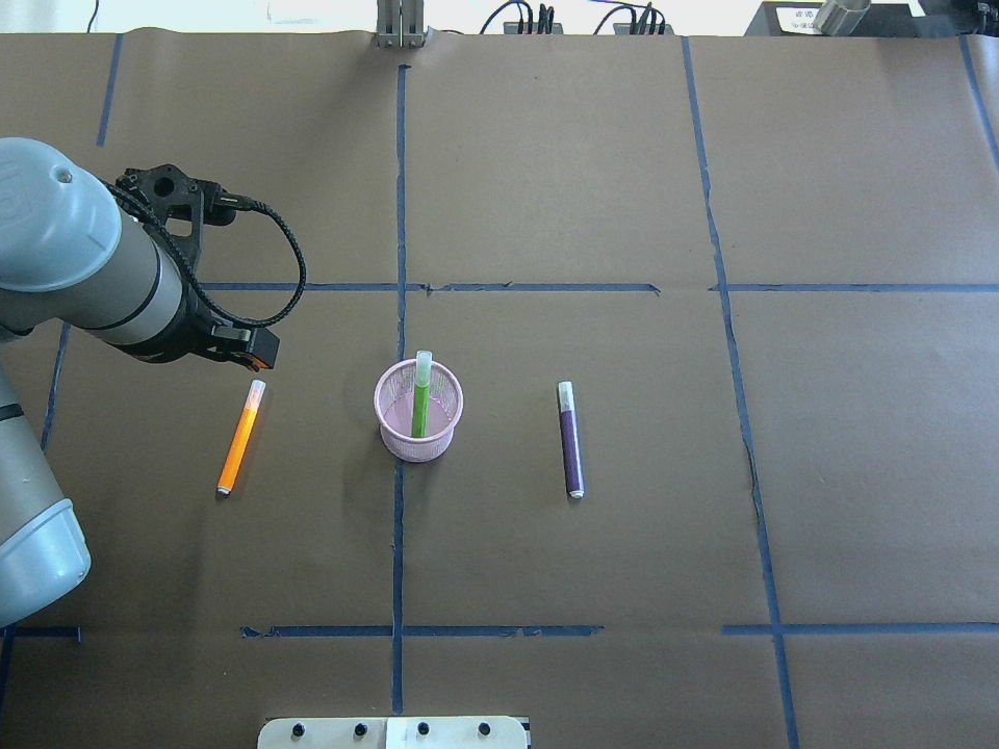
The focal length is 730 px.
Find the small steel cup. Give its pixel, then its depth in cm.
(836, 18), 107.6 cm
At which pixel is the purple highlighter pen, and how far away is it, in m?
(566, 390), 0.853 m
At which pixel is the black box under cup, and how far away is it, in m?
(884, 19), 1.108 m
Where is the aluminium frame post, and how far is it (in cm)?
(400, 24), 99.2 cm
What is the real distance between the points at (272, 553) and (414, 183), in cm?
49.5
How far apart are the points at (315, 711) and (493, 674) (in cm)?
18.2
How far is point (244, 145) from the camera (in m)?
0.974
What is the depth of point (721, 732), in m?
0.724
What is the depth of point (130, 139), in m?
0.967
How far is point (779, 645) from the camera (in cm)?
75.9
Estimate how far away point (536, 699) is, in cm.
73.4
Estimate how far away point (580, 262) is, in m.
0.911
